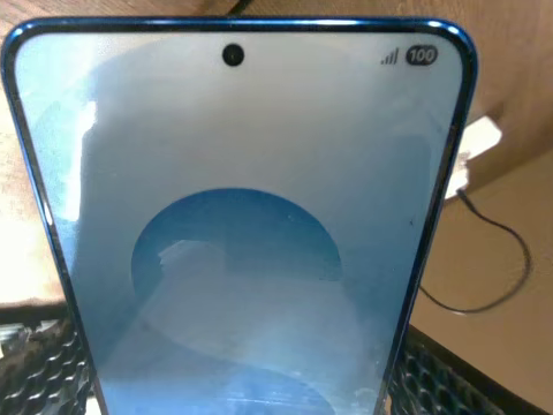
Right now, the phone at (239, 142) is 0.054 metres from the gripper tips.
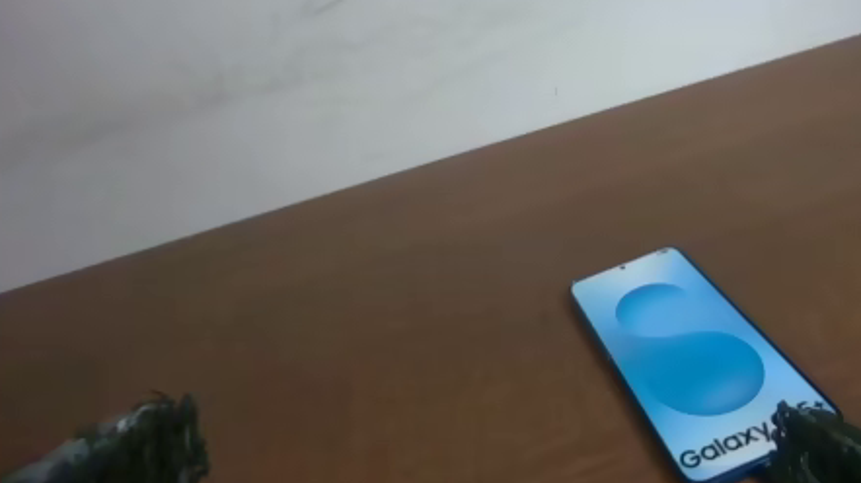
Right now, the phone at (710, 376) is 0.238 metres from the gripper tips.
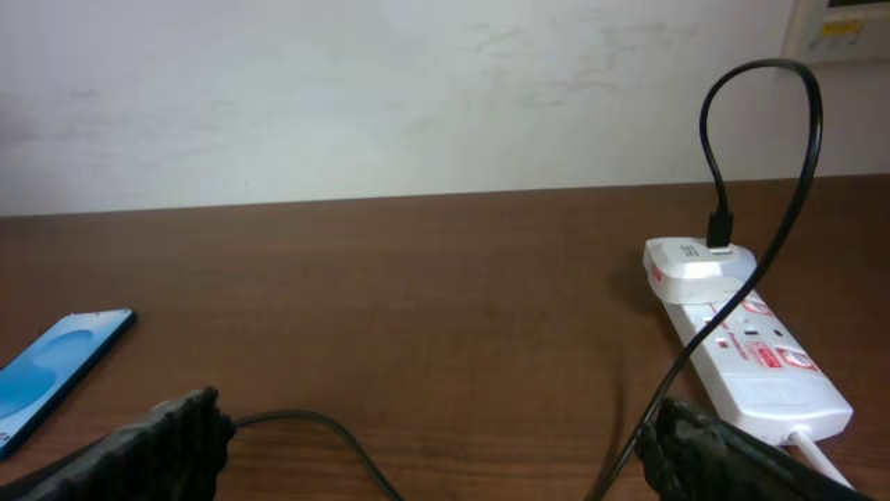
Right now, the phone at (38, 377) is 0.422 metres from the gripper tips.
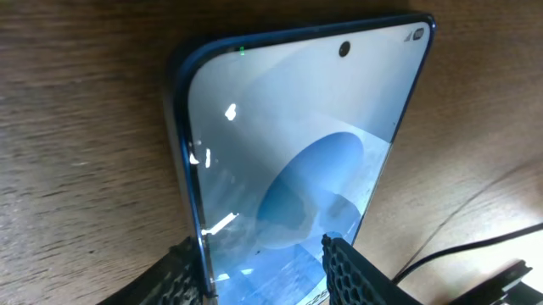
Right now, the phone at (285, 101) is 0.053 metres from the gripper tips.
